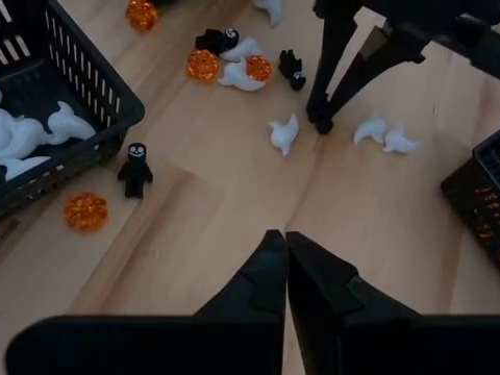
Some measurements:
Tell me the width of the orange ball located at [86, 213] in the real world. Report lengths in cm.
2.4 cm
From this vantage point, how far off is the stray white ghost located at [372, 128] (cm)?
28.4 cm
